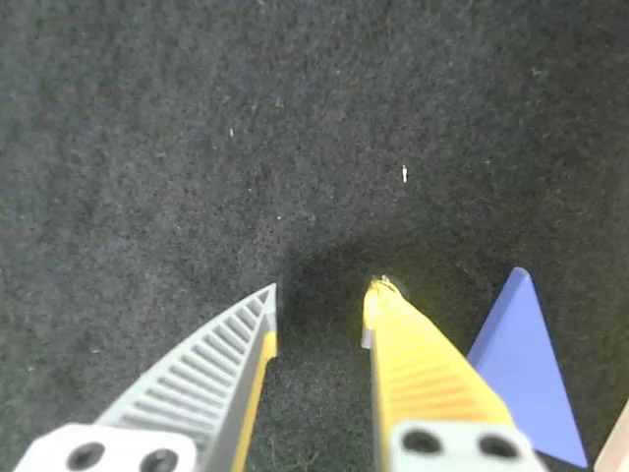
[INFO] foreground pick, the surface at (60, 377) vs the surface at (242, 346): the surface at (242, 346)
[INFO] depth at the surface at (341, 24): 11.5cm
[INFO] the surface at (520, 59) to the surface at (242, 346) straight line: 10.0cm
[INFO] camera-to-surface at (578, 201) distance: 12.3cm
